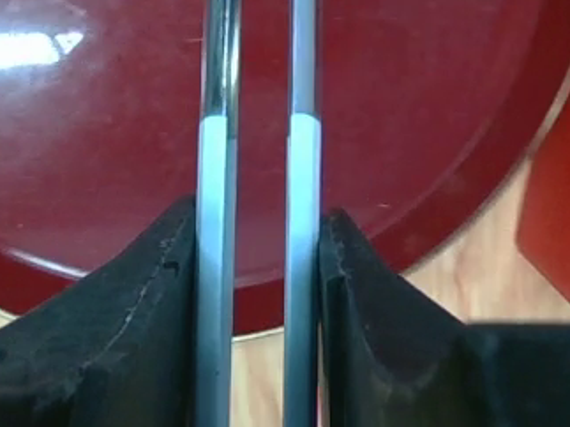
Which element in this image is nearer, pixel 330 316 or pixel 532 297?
pixel 330 316

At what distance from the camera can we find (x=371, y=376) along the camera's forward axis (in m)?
0.069

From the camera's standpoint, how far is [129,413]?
86mm

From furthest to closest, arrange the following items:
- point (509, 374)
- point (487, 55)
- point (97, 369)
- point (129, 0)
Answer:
point (487, 55)
point (129, 0)
point (97, 369)
point (509, 374)

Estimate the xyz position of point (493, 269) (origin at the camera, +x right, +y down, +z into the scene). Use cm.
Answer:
(9.4, 2.4, 34.5)

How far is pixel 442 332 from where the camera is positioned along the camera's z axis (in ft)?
0.281

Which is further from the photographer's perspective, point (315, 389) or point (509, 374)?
point (315, 389)

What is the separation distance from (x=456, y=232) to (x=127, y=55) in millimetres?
145

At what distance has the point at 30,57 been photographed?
0.896ft

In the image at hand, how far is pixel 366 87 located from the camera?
298mm

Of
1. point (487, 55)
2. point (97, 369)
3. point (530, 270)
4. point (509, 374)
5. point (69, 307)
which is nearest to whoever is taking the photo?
point (509, 374)

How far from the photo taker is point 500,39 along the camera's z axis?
29.9cm

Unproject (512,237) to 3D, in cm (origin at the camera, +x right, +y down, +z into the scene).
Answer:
(10.2, 1.0, 34.0)

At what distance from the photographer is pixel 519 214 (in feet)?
1.097

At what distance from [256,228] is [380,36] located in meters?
0.092

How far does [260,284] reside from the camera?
32.3 centimetres

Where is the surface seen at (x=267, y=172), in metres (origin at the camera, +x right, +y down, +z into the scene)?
(-0.007, -0.017, 0.305)

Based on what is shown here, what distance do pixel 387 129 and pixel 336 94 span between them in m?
0.027

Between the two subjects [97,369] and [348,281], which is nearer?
[97,369]

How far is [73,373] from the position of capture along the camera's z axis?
0.070m

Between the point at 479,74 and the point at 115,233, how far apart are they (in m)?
0.160

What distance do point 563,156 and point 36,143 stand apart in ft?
0.674

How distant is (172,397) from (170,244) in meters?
0.024
